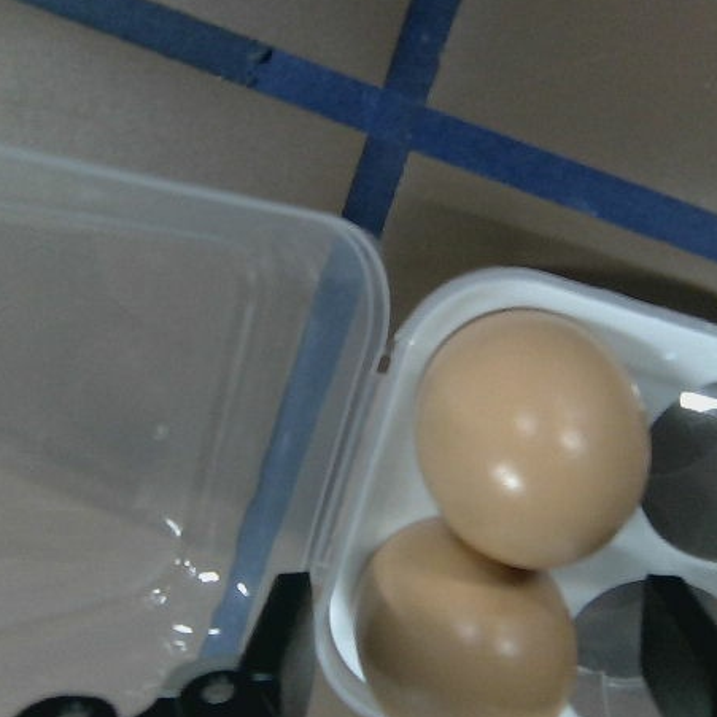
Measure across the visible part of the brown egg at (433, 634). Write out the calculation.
Real size ≈ 4.3 cm
Endpoints: (357, 595), (565, 702)
Apparent size = √((565 − 357)² + (702 − 595)²) = 234 px
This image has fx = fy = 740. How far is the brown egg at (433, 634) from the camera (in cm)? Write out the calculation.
Distance from the camera = focal length × real size / apparent size = 740 × 4.3 / 234 = 13.6 cm
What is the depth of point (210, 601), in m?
0.19
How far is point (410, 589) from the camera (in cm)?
13.6
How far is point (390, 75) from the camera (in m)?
0.16
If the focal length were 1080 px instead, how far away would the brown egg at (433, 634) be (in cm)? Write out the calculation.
Distance from the camera = focal length × real size / apparent size = 1080 × 4.3 / 234 = 19.8 cm
